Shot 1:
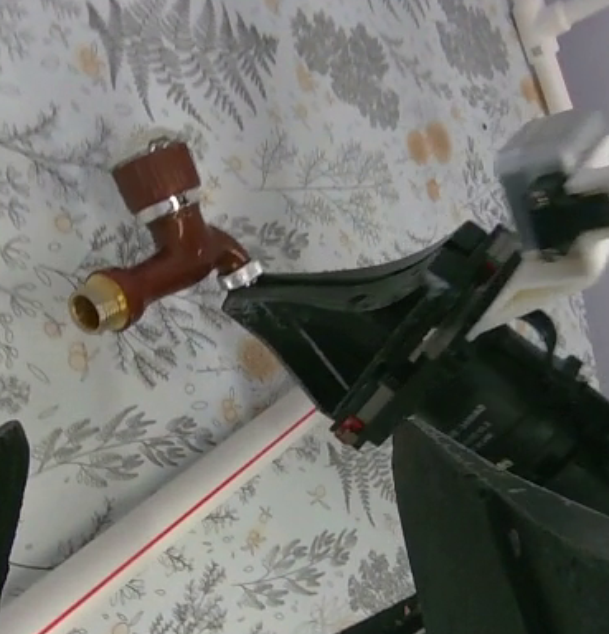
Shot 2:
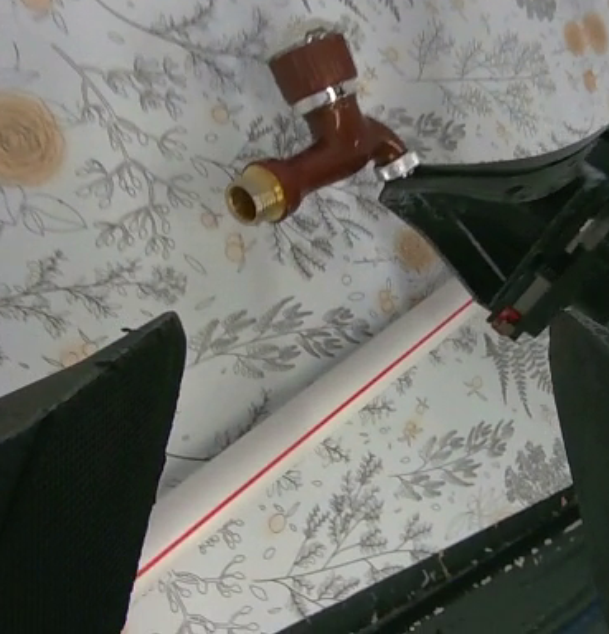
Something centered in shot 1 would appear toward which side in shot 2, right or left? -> Right.
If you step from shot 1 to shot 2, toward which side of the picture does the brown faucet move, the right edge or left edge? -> Right edge.
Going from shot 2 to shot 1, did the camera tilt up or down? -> Up.
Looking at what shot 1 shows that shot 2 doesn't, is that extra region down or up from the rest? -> Up.
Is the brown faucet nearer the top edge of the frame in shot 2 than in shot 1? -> Yes.
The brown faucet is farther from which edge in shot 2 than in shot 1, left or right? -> Left.
